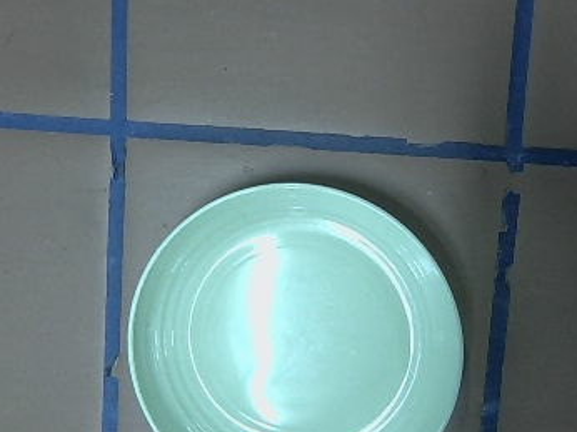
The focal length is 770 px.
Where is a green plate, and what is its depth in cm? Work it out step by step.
Location: (296, 344)
Endpoints: (129, 347), (462, 347)
Span in pixels = 462 - 129 = 333 px
Physical span: about 20.6 cm
Distance from the camera = focal length * physical span / span in pixels = 770 * 20.6 / 333 = 47.6 cm
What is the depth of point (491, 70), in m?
0.455
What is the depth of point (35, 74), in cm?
48.1
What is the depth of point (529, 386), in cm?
47.9
